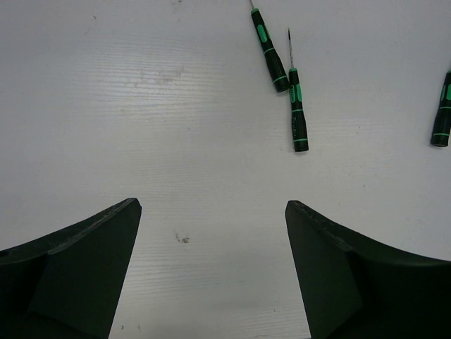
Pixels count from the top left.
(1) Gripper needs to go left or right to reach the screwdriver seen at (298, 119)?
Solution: The answer is right.
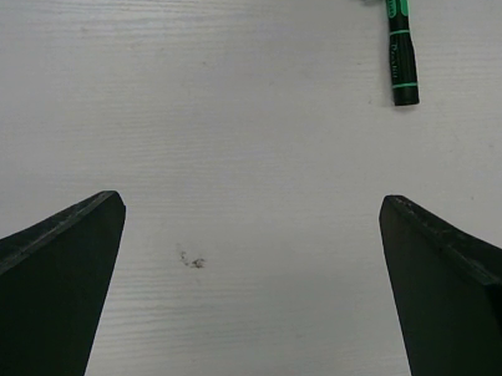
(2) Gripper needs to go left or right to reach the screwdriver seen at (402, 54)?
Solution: The answer is right.
